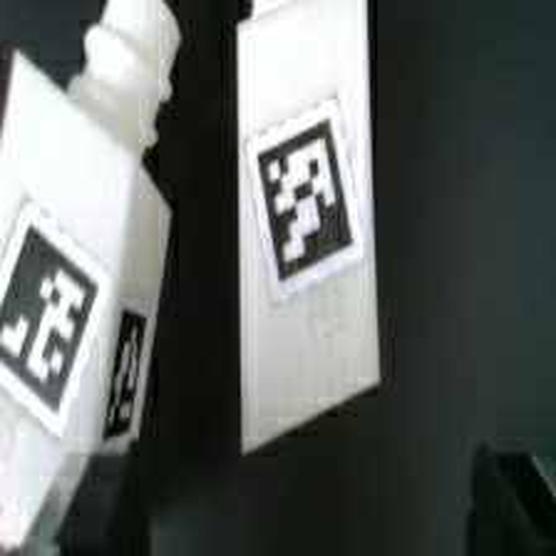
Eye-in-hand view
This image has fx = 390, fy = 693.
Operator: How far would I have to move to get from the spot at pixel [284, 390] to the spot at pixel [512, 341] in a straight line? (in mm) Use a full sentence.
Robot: The straight-line distance between the spot at pixel [284, 390] and the spot at pixel [512, 341] is 87 mm.
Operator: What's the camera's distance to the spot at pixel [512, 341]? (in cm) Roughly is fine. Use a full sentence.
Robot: Seen from the camera, the spot at pixel [512, 341] lies at a depth of 13 cm.
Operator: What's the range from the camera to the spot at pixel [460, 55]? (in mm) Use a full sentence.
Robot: The distance from the camera to the spot at pixel [460, 55] is 139 mm.
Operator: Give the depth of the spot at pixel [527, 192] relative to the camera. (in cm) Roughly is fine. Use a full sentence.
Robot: The distance from the camera to the spot at pixel [527, 192] is 14 cm.
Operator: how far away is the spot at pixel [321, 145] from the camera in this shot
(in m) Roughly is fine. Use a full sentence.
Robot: Relative to the camera, the spot at pixel [321, 145] sits at a depth of 0.10 m.
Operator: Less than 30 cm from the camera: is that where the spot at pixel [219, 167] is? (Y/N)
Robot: Y
